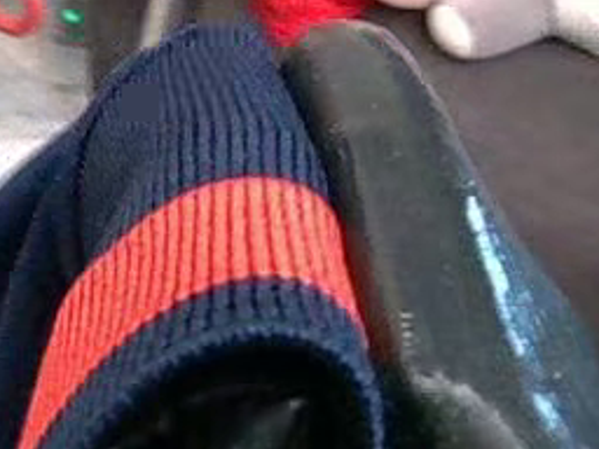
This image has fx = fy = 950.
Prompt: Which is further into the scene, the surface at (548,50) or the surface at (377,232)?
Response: The surface at (548,50)

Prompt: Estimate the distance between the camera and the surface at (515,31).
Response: 40.5 inches

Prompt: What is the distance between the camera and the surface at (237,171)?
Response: 2.5 inches

